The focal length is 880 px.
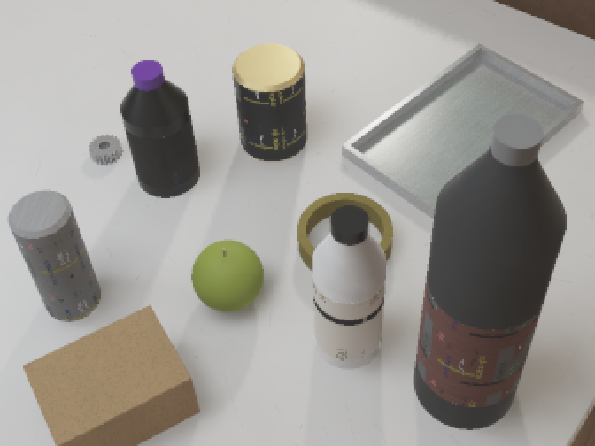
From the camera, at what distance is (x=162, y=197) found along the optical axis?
92.5 centimetres

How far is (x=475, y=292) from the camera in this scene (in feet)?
1.966

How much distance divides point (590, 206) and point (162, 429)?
0.480 metres

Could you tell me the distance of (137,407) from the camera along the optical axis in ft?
2.326

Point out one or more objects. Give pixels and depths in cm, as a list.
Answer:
- tray [454,124]: 97.5 cm
- can [271,101]: 87.9 cm
- bottle [160,133]: 85.3 cm

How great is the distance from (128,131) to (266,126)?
0.141 meters

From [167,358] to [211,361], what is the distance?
73 mm

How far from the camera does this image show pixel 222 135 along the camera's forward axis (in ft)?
3.221

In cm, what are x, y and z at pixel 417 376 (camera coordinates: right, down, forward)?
(10.2, 13.0, 75.3)

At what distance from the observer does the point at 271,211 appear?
2.981 ft

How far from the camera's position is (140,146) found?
86.9 cm

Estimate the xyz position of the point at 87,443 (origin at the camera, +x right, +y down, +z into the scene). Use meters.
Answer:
(-0.167, 0.175, 0.707)

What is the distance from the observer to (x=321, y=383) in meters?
0.781

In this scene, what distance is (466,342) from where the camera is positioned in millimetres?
647
